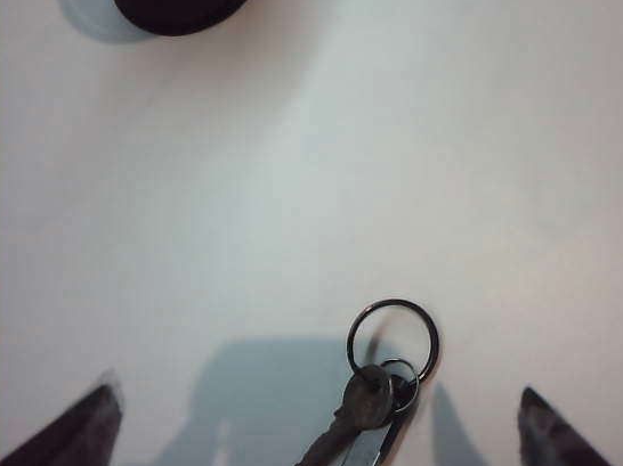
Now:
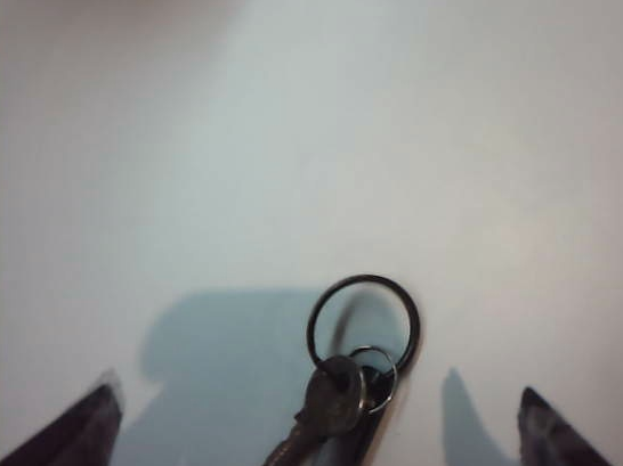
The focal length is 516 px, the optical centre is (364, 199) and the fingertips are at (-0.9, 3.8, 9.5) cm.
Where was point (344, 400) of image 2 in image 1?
[375, 401]
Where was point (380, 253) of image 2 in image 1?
[409, 279]
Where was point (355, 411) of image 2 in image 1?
[383, 411]
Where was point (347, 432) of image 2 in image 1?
[377, 427]
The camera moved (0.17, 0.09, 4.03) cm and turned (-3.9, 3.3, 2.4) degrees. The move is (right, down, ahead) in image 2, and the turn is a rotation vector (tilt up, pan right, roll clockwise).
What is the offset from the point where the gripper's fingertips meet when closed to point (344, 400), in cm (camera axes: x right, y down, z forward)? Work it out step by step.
Same point in image 1: (375, 401)
Lens distortion: small
Corrected for the turn = (375, 401) rotated by (3.9, -3.3, -2.4) degrees = (353, 361)
Disparity in y = 361 − 400 = -39 px
Pixels from centre = 361 − 199 = 162 px
Depth = (focal length × move down − pixels from centre × move ahead) / disparity = (516 × 0.09 − 162 × 4.03) / (-39) = (46.44 − 652.86) / (-39) = -606.42 / (-39) = 15.5 cm
Right of the camera = (x − centre x) × depth / focal length = (344 − 364) × 15.5 / 516 = -0.6 cm
Down from the camera = (y − centre y) × depth / focal length = (400 − 199) × 15.5 / 516 = 6.0 cm
Offset = (right, down, depth) − fingertips = (-0.6, 6.0, 15.5) − (-0.9, 3.8, 9.5) = (0.3, 2.2, 6.0) cm
Is that point where the fingertips would close? no
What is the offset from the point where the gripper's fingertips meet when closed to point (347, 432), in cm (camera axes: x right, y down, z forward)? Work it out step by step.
Same point in image 1: (377, 427)
Lens distortion: small
Corrected for the turn = (377, 427) rotated by (3.9, -3.3, -2.4) degrees = (356, 386)
Disparity in y = 386 − 432 = -46 px
Pixels from centre = 386 − 199 = 187 px
Depth = (focal length × move down − pixels from centre × move ahead) / disparity = (516 × 0.09 − 187 × 4.03) / (-46) = (46.44 − 753.61) / (-46) = -707.17 / (-46) = 15.4 cm
Right of the camera = (x − centre x) × depth / focal length = (347 − 364) × 15.4 / 516 = -0.5 cm
Down from the camera = (y − centre y) × depth / focal length = (432 − 199) × 15.4 / 516 = 7.0 cm
Offset = (right, down, depth) − fingertips = (-0.5, 7.0, 15.4) − (-0.9, 3.8, 9.5) = (0.4, 3.2, 5.9) cm
Is that point where the fingertips would close? no
